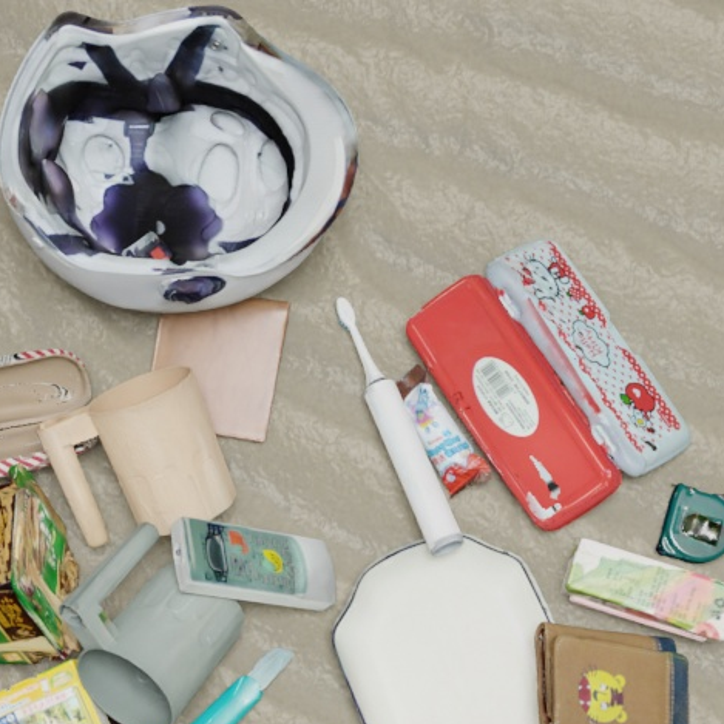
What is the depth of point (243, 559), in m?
1.03
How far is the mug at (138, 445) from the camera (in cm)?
105.5
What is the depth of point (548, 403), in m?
1.04
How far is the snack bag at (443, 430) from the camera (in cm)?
108.5
